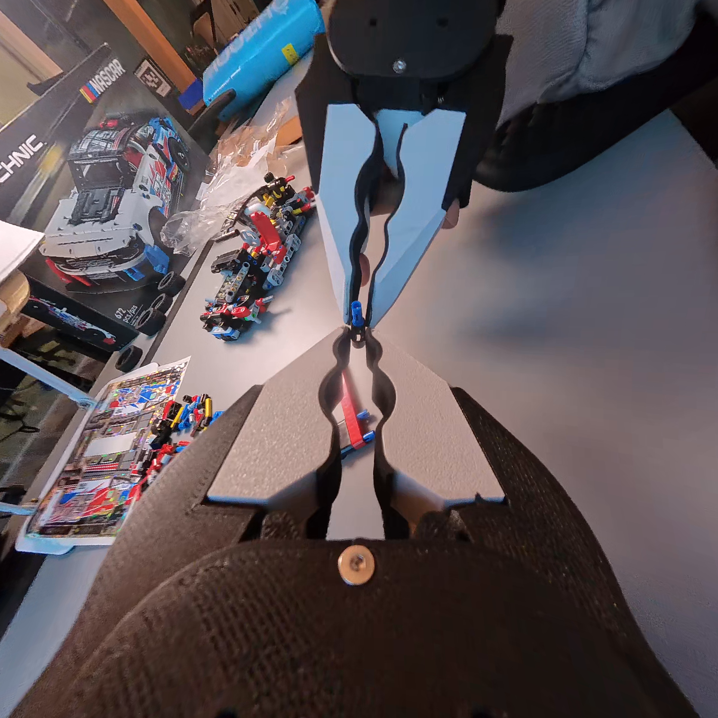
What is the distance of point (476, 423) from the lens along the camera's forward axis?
0.083 metres

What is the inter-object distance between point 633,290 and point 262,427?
19.3 cm

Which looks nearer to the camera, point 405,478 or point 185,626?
point 185,626

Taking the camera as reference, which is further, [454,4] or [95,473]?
[95,473]

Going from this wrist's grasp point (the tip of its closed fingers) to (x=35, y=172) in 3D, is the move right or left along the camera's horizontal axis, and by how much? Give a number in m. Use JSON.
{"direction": "left", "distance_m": 0.449}

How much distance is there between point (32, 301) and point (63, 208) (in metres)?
0.145

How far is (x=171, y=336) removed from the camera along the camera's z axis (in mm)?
448

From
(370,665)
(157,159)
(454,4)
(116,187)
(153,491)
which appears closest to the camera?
(370,665)

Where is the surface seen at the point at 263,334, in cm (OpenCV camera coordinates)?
(-10.2, -2.6, 32.2)

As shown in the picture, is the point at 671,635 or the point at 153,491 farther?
the point at 671,635

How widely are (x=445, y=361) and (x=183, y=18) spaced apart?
18.706 feet

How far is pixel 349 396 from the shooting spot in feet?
0.688

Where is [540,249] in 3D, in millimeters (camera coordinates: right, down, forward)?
(119, -72, 198)

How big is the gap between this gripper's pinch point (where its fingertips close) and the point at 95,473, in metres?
0.381

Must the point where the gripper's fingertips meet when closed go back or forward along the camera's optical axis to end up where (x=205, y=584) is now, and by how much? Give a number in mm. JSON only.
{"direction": "back", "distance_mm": 105}

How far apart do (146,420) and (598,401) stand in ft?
1.381

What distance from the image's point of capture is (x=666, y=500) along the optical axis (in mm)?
115

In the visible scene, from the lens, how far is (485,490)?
0.066 m

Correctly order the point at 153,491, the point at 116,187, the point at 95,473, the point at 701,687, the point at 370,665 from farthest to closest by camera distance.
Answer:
the point at 116,187
the point at 95,473
the point at 701,687
the point at 153,491
the point at 370,665

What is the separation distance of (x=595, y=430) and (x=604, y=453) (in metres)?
0.010

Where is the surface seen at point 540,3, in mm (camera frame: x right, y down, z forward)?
(102, -200, 169)

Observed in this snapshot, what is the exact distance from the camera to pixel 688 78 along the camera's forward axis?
19.0 cm

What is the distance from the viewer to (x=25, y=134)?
410 mm

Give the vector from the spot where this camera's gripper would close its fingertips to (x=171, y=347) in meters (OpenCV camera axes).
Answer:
(-0.266, -0.001, 0.275)

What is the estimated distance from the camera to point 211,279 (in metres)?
0.482

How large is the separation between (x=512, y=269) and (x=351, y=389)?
0.137m

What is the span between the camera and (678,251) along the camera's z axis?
15.5cm
